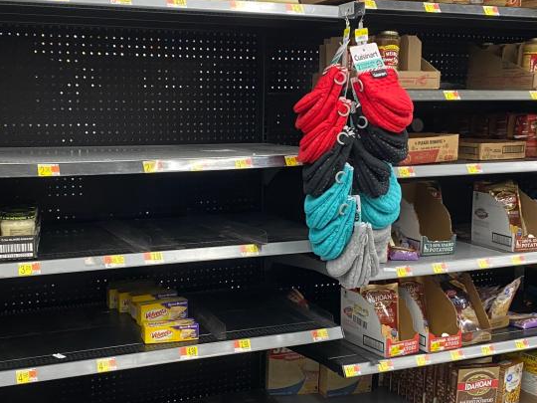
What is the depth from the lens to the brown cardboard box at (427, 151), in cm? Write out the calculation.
Edge pixels: (407, 149), (459, 148)
Actual size parallel to the image plane ≈ 19.9 cm
Apparent size = sqrt((459 - 407)^2 + (149 - 148)^2) = 52 px
Focal length ≈ 690 px
Distance from the camera = focal length * actual size / apparent size = 690 * 19.9 / 52 = 264.1 cm
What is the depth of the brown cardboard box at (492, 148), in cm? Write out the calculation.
Edge pixels: (458, 149), (526, 151)
Actual size parallel to the image plane ≈ 27.9 cm
Apparent size = sqrt((526 - 458)^2 + (151 - 149)^2) = 68 px
Distance from the camera = focal length * actual size / apparent size = 690 * 27.9 / 68 = 283.1 cm
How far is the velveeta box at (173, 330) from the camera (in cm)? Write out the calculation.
Edge pixels: (140, 334), (199, 329)
Actual size parallel to the image plane ≈ 20.8 cm
Apparent size = sqrt((199 - 140)^2 + (334 - 329)^2) = 59 px
Distance from the camera = focal length * actual size / apparent size = 690 * 20.8 / 59 = 243.3 cm
